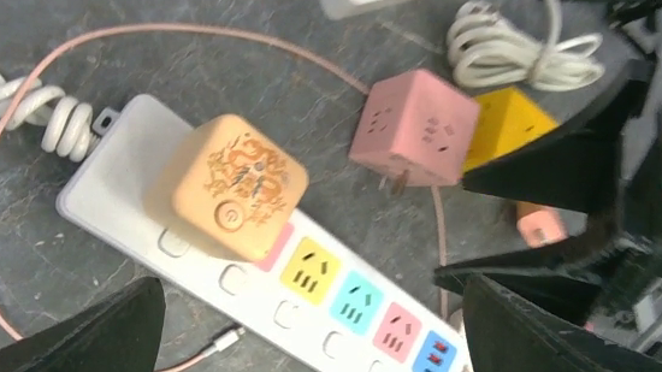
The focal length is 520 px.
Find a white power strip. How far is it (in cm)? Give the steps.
Position in the image: (311, 297)
Opposite edges: (240, 323), (305, 216)
Size in the image = √((305 − 240)² + (323 − 216)²) = 125 px
Actual size ≈ 7.7 cm
Depth = focal length × actual size ÷ size in the image = 520 × 7.7 ÷ 125 = 32.0 cm
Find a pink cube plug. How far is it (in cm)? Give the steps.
Position in the image: (417, 124)
Opposite edges: (363, 109), (468, 145)
Size in the image = √((468 − 363)² + (145 − 109)²) = 111 px
Actual size ≈ 7.7 cm
Depth = focal length × actual size ÷ size in the image = 520 × 7.7 ÷ 111 = 36.1 cm
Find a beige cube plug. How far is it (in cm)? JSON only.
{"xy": [225, 193], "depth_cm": 24.0}
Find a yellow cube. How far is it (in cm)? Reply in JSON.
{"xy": [513, 123], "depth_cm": 38.3}
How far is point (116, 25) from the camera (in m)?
0.300
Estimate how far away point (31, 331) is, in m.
0.279
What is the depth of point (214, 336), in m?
0.330
